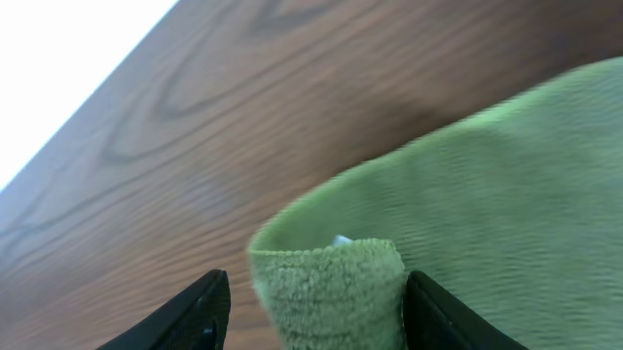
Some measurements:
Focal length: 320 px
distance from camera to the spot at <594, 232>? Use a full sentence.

The z-distance from the camera to the spot at <594, 232> is 95 mm.

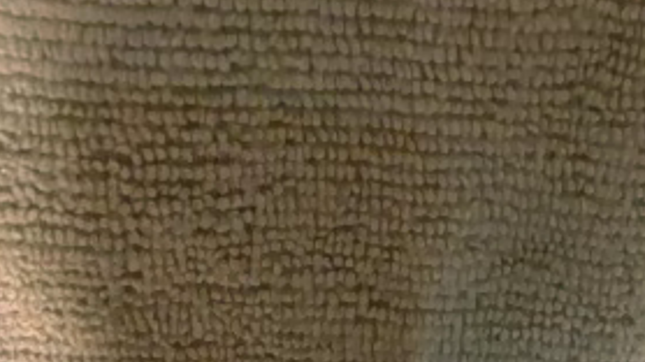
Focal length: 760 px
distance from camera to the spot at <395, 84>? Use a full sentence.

The z-distance from the camera to the spot at <395, 84> is 75 mm.

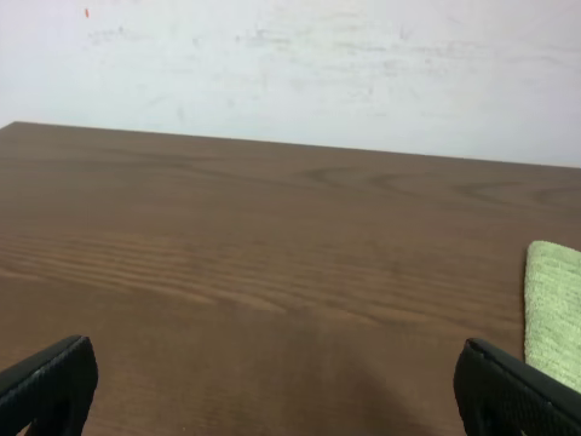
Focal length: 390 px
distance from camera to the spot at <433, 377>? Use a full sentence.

The z-distance from the camera to the spot at <433, 377> is 285 mm.

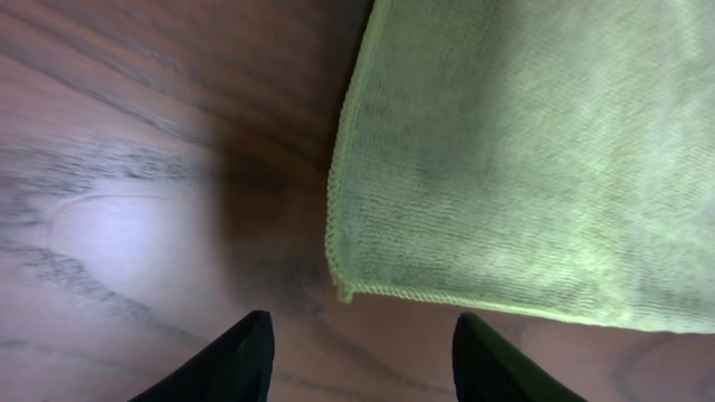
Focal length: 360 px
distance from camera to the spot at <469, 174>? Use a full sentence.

The z-distance from the camera to the spot at <469, 174> is 141 mm.

